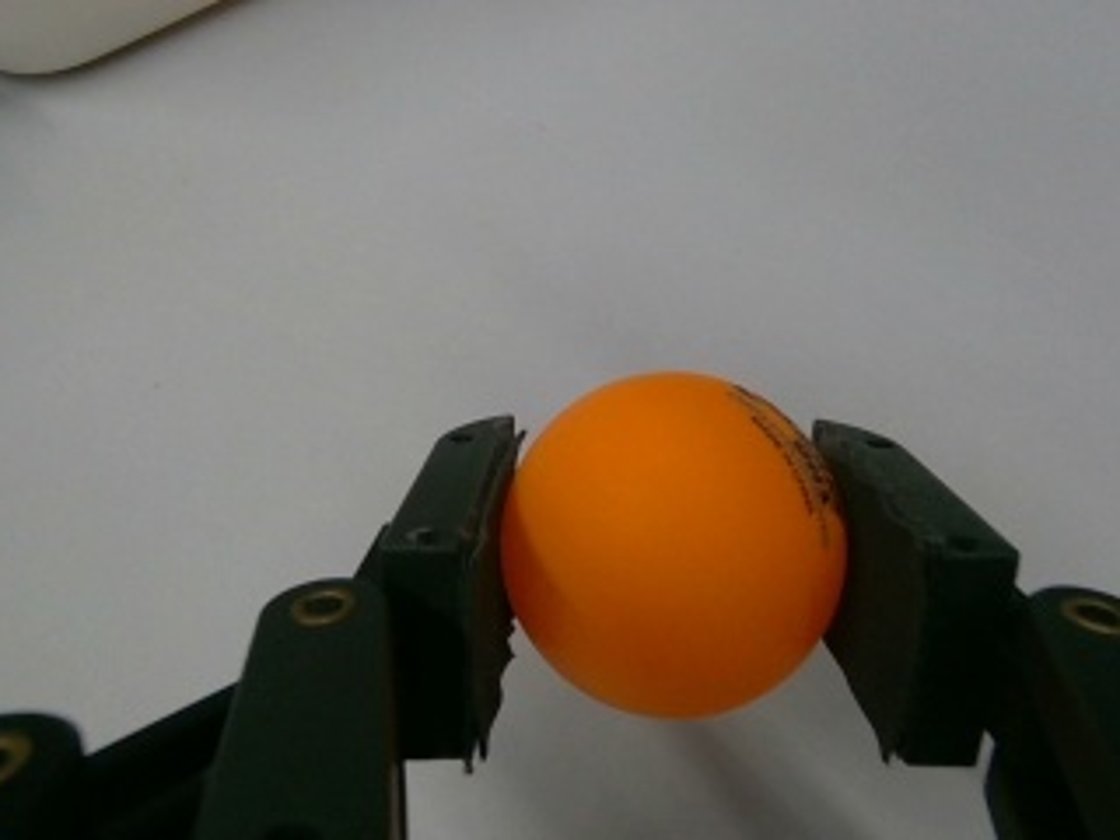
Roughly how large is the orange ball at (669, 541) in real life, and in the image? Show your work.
Physical span ≈ 3.6 cm
Edges: (552, 424), (794, 666)
Apparent span = √((794 − 552)² + (666 − 424)²) = 342 px
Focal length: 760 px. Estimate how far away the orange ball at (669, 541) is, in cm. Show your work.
Distance from the camera = focal length × physical span ÷ apparent span = 760 × 3.6 ÷ 342 = 8.0 cm
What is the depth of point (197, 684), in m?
0.143
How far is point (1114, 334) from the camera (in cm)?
17.1
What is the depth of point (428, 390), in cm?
17.6
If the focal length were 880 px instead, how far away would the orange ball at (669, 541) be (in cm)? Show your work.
Distance from the camera = focal length × physical span ÷ apparent span = 880 × 3.6 ÷ 342 = 9.3 cm
